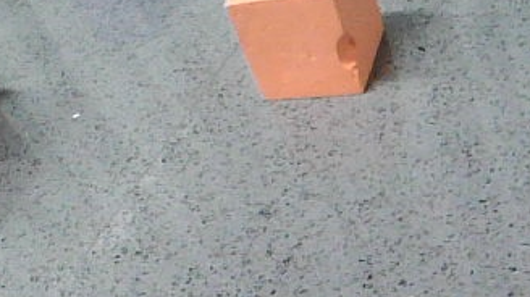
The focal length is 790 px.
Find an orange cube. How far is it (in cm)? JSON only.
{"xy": [301, 5], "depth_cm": 39.1}
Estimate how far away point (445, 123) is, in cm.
39.0
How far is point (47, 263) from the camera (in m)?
0.395
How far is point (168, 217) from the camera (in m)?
0.395
